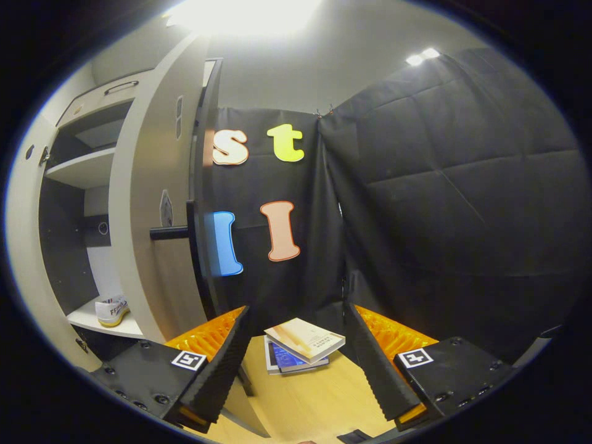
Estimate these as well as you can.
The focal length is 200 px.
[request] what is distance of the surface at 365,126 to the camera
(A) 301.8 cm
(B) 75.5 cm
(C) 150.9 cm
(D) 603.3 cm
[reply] B
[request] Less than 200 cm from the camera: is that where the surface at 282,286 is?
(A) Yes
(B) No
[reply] A
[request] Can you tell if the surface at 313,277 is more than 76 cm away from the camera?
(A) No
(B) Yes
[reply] B
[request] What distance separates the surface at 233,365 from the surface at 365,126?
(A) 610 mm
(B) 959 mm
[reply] B
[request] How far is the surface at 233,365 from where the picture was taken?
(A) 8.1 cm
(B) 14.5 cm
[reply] A
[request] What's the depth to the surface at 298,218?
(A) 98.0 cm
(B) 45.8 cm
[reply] A
